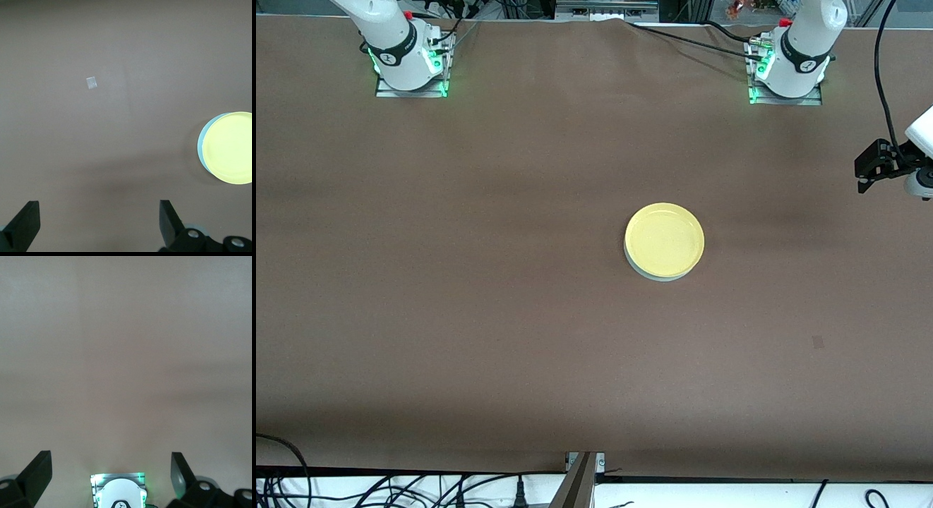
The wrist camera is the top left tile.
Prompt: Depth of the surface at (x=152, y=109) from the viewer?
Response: Close to 21.7 in.

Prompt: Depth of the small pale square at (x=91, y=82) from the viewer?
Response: Close to 21.4 in.

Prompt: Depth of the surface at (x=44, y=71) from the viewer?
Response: Close to 21.3 in.

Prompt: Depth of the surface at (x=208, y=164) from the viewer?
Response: Close to 21.4 in.

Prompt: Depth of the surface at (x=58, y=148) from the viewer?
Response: Close to 22.0 in.

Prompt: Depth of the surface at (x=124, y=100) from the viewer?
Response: Close to 21.6 in.

